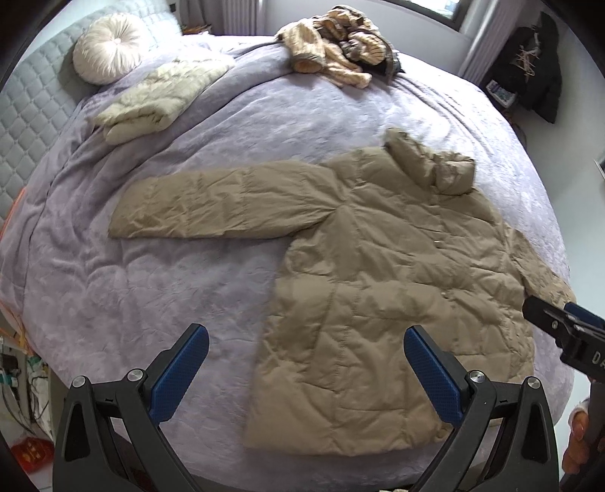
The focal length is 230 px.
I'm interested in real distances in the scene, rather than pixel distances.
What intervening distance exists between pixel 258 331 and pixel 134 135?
1.657 ft

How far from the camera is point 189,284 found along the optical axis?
318 mm

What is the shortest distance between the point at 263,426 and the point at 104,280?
34.9 centimetres

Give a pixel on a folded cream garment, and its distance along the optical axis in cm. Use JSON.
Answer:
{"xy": [159, 94], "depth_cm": 35.8}

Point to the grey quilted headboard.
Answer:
[22, 125]

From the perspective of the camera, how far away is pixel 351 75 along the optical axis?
0.544 meters

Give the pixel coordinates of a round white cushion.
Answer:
(109, 47)

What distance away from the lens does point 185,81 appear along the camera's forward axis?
0.402 meters

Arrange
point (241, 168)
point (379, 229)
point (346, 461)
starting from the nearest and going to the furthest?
1. point (346, 461)
2. point (379, 229)
3. point (241, 168)

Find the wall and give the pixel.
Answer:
[574, 120]

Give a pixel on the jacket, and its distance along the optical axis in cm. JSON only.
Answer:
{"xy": [378, 272], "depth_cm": 31.3}

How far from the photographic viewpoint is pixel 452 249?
333mm

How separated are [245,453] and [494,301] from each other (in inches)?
17.43

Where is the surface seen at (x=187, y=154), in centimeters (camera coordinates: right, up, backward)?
(-25.0, 22.6, -42.7)

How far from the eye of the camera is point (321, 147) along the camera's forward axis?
436mm

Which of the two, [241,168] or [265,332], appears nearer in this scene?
[265,332]

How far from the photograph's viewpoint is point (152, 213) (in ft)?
1.116

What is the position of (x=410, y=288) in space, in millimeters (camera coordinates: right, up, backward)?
(148, -39, -304)

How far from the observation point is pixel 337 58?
567 millimetres

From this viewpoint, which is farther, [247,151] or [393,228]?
[247,151]

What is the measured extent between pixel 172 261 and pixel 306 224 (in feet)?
0.720

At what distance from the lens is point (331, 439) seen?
0.229 metres
